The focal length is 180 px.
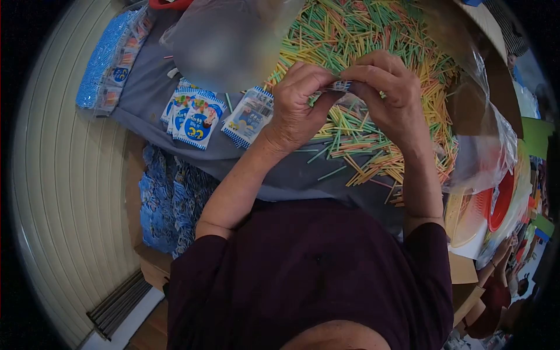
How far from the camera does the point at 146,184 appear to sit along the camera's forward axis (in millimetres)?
600

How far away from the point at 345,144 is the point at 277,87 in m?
0.190

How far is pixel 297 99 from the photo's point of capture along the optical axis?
185mm

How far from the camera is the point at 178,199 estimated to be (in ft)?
1.766

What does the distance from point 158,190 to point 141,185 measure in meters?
0.091

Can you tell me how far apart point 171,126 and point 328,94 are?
12.07 inches

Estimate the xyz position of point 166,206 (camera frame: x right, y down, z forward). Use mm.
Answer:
(-503, 123, 629)

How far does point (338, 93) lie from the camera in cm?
21.2

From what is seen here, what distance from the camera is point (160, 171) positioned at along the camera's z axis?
0.598 metres

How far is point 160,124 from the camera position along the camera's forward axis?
1.081 ft

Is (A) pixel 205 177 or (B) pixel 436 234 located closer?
(B) pixel 436 234

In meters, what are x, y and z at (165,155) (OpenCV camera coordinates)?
(-0.475, -0.083, 0.590)

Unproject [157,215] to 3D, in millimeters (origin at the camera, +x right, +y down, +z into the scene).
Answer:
(-567, 168, 629)

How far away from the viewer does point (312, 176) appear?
34.3 cm

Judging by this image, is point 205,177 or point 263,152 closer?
point 263,152

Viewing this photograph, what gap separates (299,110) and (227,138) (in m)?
0.196

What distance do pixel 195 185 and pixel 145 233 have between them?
0.474m

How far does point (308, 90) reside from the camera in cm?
18.3

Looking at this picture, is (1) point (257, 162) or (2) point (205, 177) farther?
(2) point (205, 177)

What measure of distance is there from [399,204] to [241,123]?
37.9 cm

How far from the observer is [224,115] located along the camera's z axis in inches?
13.36
